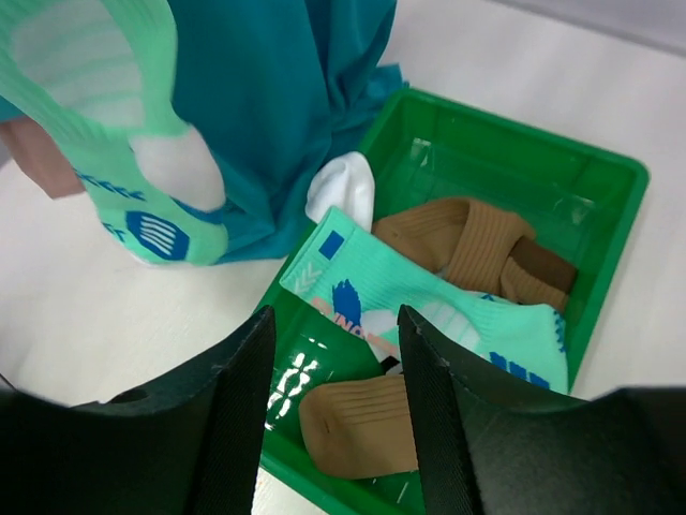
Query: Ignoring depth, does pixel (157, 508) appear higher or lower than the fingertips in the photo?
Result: Pixel (157, 508) is lower in the photo.
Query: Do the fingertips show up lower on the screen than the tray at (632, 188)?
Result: Yes.
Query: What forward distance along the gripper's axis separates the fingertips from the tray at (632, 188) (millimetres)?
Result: 191 millimetres forward.
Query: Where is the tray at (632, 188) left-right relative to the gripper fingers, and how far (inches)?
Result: About 9.9 inches to the right, I think.
